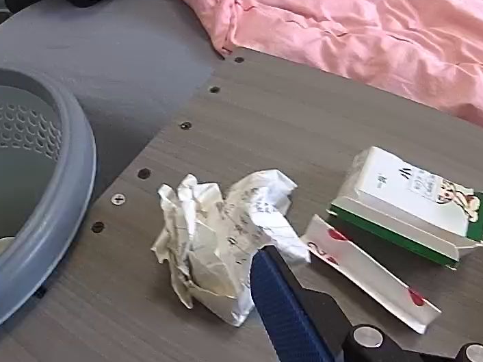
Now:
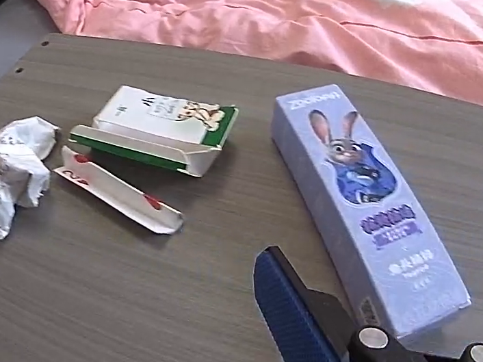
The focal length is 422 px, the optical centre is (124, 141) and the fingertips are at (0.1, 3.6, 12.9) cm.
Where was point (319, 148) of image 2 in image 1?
out of view
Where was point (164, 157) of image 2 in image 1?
[434, 248]
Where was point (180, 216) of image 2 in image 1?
[436, 313]
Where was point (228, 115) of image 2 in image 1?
out of view
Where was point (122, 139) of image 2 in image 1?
[385, 218]
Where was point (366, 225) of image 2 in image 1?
out of view
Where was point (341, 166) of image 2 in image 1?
out of view
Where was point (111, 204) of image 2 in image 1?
[367, 292]
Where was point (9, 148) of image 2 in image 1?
[267, 219]
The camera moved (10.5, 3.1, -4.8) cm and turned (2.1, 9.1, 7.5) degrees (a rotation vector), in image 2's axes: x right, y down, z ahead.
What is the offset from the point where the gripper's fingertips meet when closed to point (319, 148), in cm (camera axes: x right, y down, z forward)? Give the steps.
Same point in image 1: out of view, so can't triangulate
Depth ≈ 19.8 cm
Right of the camera ≈ 10.0 cm
Down from the camera ≈ 0.3 cm
Offset = (right, down, depth) - fingertips = (10.0, 0.3, 19.8) - (0.1, 3.6, 12.9) = (9.9, -3.3, 6.9) cm
If I closed now, would that point be between the fingertips? no
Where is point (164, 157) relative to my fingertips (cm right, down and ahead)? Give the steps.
Same point in image 1: (434, 248)
Lens distortion: too large to triangulate
Depth ≈ 22.2 cm
Right of the camera = (x - centre x) × depth / focal length = (164 - 124) × 22.2 / 422 = 2.1 cm
Down from the camera = (y - centre y) × depth / focal length = (157 - 141) × 22.2 / 422 = 0.8 cm
Offset = (right, down, depth) - fingertips = (2.1, 0.8, 22.2) - (0.1, 3.6, 12.9) = (2.0, -2.8, 9.3) cm
If I closed now, would that point be between the fingertips? no
